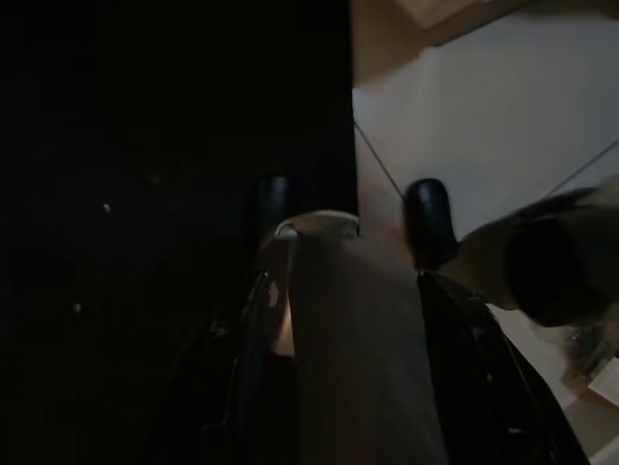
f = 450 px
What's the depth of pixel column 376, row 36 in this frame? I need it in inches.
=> I'd estimate 24.4 inches.
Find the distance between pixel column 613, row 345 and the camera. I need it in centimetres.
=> About 69.4 centimetres from the camera.
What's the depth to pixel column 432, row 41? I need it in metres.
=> Around 0.637 metres.
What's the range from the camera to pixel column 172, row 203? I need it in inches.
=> Depth: 23.8 inches.
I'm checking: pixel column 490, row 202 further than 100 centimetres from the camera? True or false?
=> false
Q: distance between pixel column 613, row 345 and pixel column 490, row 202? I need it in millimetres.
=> Straight line: 296 millimetres.
